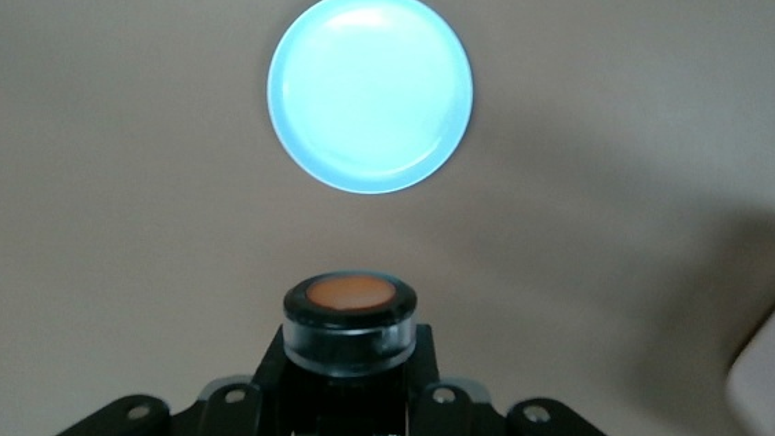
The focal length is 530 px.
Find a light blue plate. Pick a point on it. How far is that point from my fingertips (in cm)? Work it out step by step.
Where the fingertips would meet: at (352, 372), depth ≈ 16.4 cm
Light blue plate: at (371, 88), depth ≈ 49.8 cm
Forward = object depth - fingertip depth = 49.8 - 16.4 = 33.4 cm
Right of the fingertips ≈ -0.3 cm
Down from the fingertips ≈ -13.9 cm
Distance = √(forward² + right² + down²) = √(33.4² + (-0.3)² + (-13.9)²) = 36.2 cm
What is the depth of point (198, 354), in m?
0.58
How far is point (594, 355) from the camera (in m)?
0.56
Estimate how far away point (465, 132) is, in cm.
51.0
